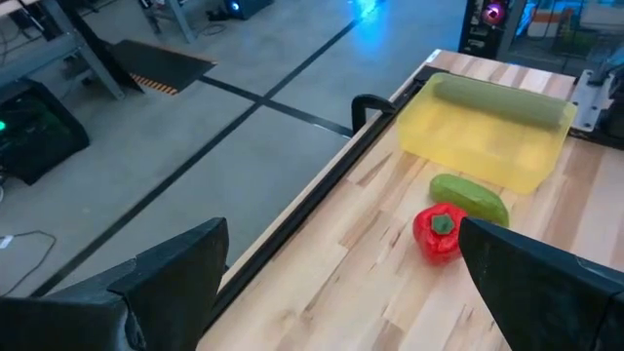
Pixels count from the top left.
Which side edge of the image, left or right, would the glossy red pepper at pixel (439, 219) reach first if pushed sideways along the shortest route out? right
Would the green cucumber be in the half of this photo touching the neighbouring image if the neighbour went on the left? no
